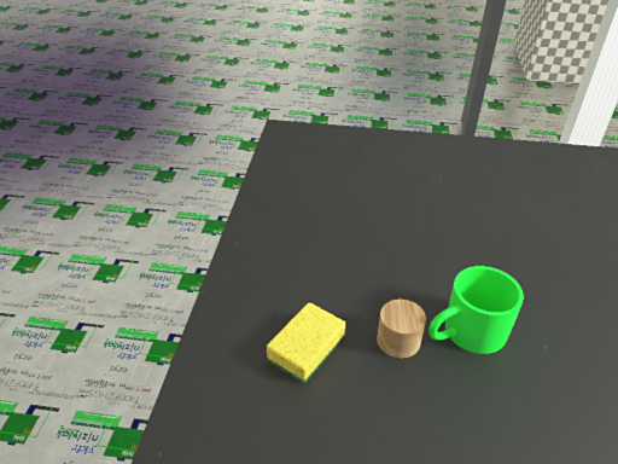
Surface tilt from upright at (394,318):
90 degrees
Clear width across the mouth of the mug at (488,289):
0.08 m
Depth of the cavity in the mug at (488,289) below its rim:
0.07 m
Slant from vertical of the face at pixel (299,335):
90 degrees
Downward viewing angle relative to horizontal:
40 degrees
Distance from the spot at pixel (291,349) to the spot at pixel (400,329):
0.13 m
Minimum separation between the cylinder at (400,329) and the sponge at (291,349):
0.04 m
